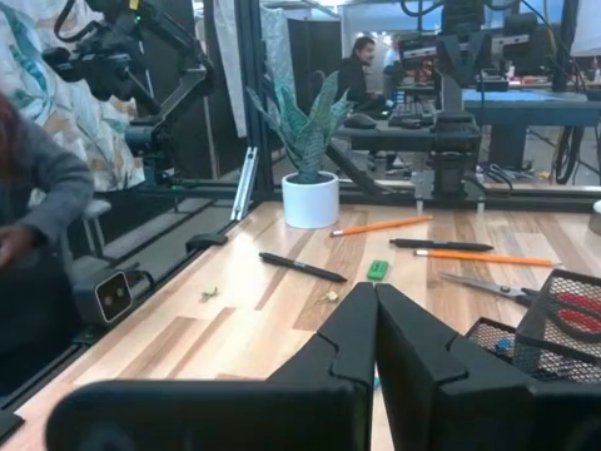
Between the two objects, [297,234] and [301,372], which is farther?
[297,234]

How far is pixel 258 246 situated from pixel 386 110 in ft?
3.365

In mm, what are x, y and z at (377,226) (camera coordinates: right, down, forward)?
(127, 1, 659)

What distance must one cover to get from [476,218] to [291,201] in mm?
316

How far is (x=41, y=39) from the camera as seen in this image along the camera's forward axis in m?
2.180

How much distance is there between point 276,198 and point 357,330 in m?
0.758

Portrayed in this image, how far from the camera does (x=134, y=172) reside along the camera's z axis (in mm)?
2935

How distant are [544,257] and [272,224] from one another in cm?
42.0

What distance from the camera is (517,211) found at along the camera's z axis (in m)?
0.692

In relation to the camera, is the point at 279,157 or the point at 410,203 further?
the point at 279,157

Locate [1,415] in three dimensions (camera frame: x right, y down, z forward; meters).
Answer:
(-0.227, 0.145, 0.329)

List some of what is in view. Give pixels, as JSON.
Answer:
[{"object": "organizer", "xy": [560, 328]}]

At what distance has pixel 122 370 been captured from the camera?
378 mm

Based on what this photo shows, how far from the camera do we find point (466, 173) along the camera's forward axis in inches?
28.41

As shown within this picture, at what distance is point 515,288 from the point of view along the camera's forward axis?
1.502ft

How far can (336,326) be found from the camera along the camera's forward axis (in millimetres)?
78

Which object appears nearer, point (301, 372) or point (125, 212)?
point (301, 372)

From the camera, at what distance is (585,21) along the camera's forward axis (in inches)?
19.43
